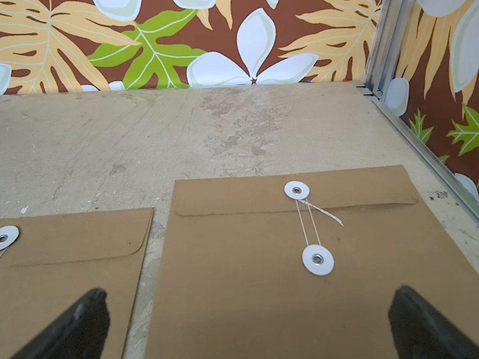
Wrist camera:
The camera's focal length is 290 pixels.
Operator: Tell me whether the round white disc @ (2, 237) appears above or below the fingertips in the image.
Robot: Above
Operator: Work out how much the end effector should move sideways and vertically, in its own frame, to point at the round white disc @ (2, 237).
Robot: Left: 0.205m, down: 0.087m
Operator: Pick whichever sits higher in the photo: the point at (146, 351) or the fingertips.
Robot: The fingertips
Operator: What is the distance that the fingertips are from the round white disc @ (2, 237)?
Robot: About 0.251m
